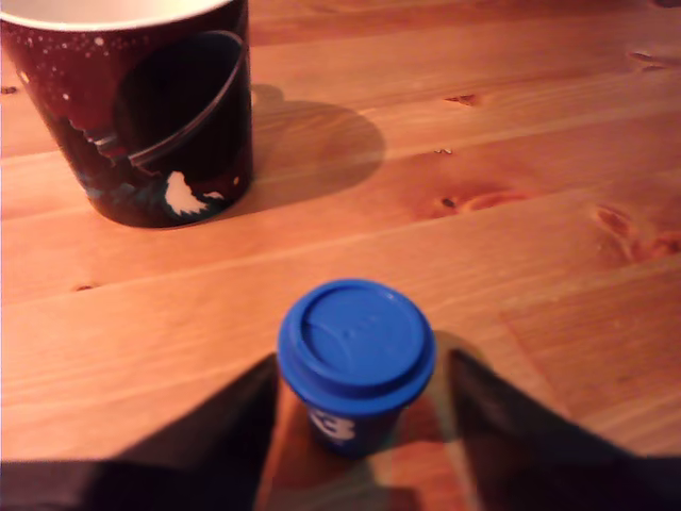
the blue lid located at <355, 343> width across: 4 centimetres.
